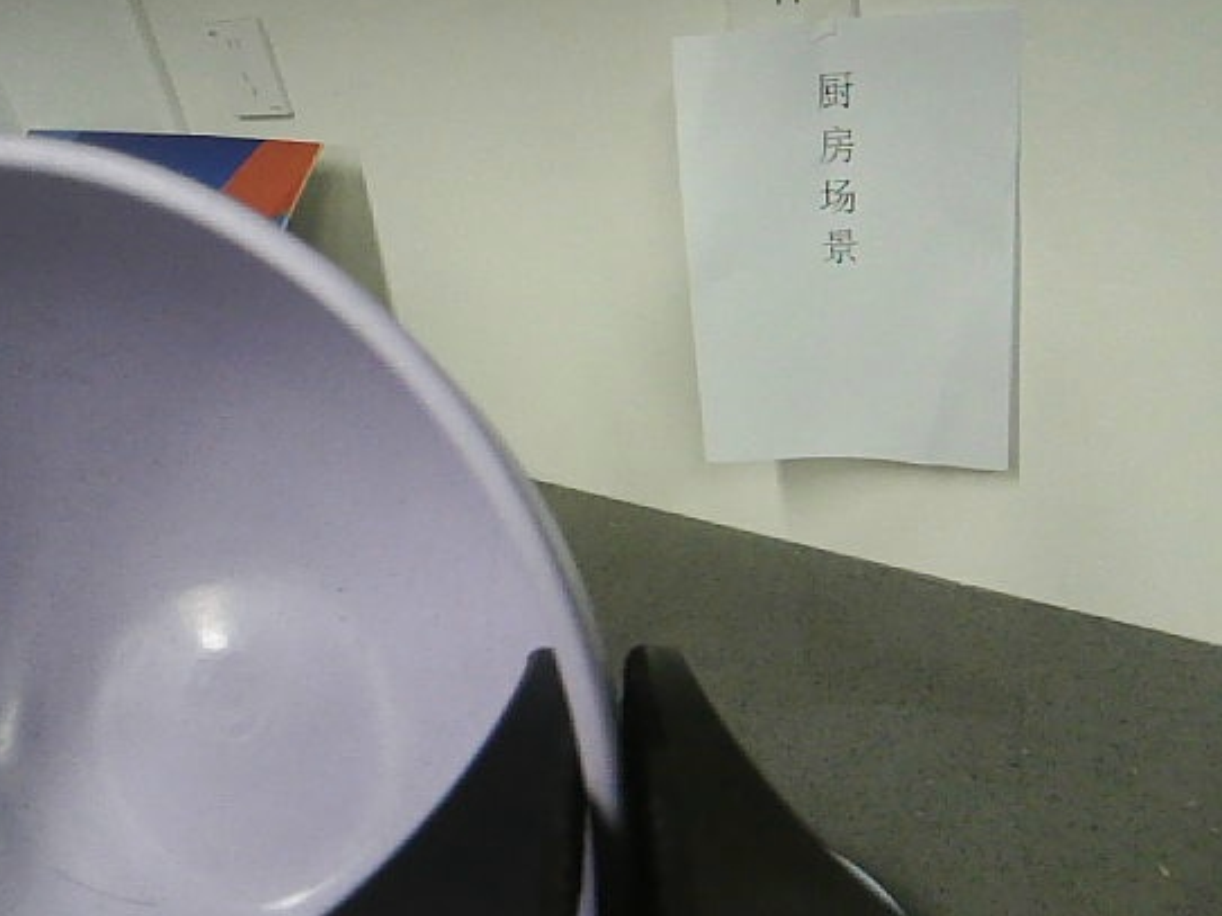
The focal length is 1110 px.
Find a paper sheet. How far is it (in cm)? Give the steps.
Position in the image: (849, 147)
Opposite edges: (847, 19), (847, 455)
Apparent size = 455 - 19 = 436 px
Physical size ~ 29.9 cm
Depth = focal length * physical size / apparent size = 1110 * 29.9 / 436 = 76.1 cm
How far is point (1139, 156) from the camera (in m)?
0.63
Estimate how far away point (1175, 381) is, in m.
0.67
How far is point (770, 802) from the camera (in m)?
0.09
